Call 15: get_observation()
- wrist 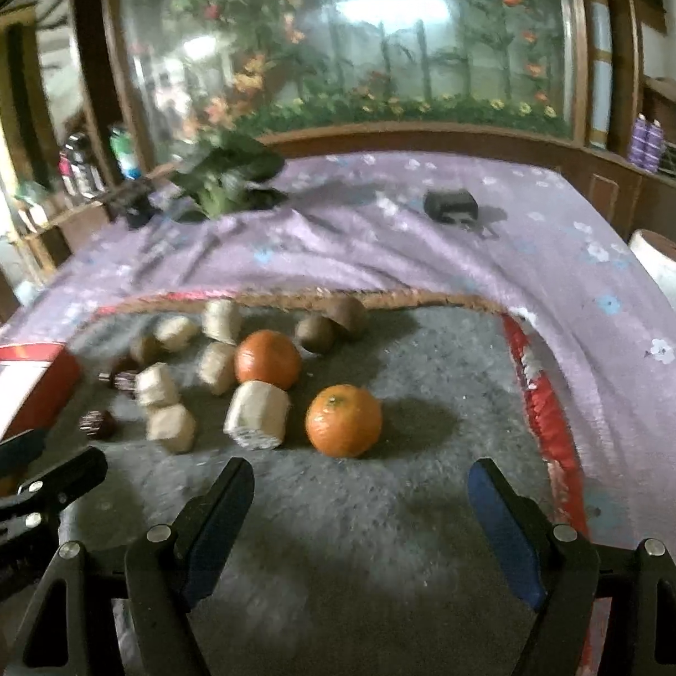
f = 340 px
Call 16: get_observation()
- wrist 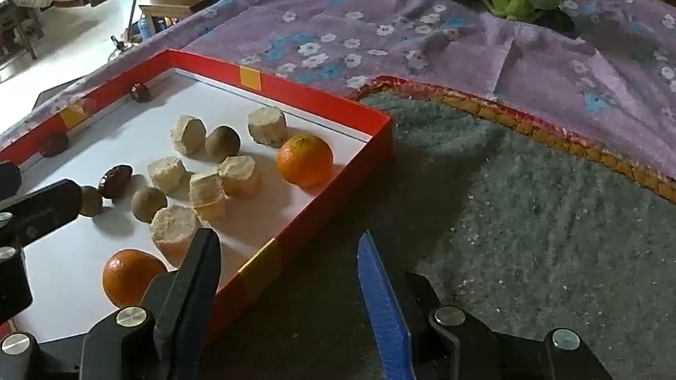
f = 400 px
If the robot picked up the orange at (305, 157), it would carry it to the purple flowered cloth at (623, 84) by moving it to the right in the frame.
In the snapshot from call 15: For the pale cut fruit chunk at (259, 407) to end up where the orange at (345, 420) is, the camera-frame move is 4.0 cm right, 0.4 cm down and 1.1 cm back.
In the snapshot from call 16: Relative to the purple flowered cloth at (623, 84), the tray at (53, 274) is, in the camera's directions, 46.1 cm left, 13.7 cm down and 5.4 cm back.
